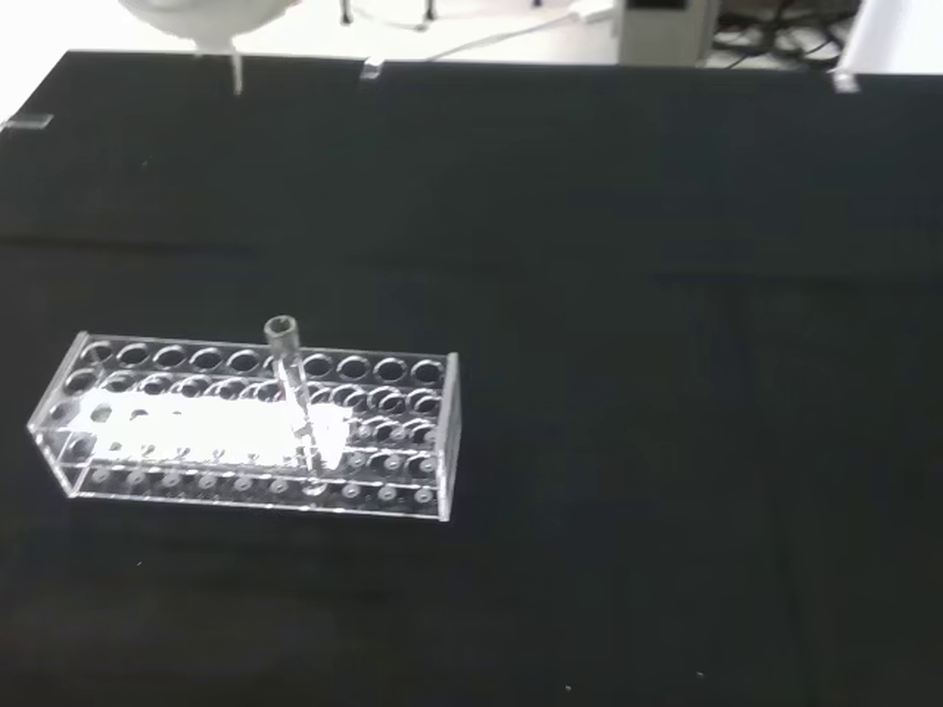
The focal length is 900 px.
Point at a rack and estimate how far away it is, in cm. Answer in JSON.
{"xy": [164, 442], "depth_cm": 57.4}
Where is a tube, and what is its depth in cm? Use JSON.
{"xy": [285, 374], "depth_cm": 50.3}
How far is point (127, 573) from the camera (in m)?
0.552
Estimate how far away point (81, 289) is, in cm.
73.0
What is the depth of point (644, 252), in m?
0.758
